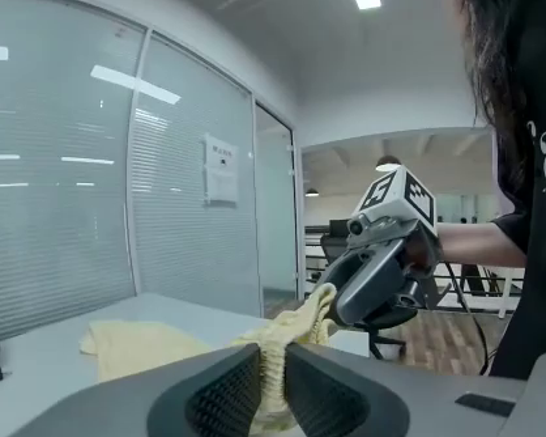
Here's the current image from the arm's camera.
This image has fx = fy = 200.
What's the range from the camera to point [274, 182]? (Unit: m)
2.173m or so.
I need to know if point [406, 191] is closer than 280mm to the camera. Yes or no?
Yes.
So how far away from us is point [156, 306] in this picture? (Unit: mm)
678mm from the camera.
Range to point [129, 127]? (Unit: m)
It's 0.880m away.
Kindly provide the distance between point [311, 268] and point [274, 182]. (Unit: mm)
1336mm or so.
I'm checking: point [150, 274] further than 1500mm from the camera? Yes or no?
No.
